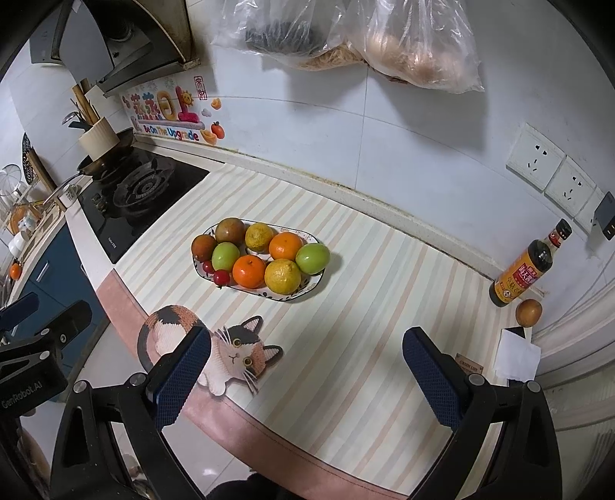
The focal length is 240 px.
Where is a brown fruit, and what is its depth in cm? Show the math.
Position in the image: (229, 230)
Endpoints: (228, 241), (233, 217)
Span in the image = √((233 − 228)² + (241 − 217)²) = 25 px
Physical span ≈ 4.8 cm
Depth = focal length × physical span / span in the image = 240 × 4.8 / 25 = 46.1 cm
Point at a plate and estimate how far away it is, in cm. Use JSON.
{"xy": [308, 282], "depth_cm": 43.4}
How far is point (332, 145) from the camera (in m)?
0.458
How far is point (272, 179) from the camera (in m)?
0.623
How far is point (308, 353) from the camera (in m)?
0.377
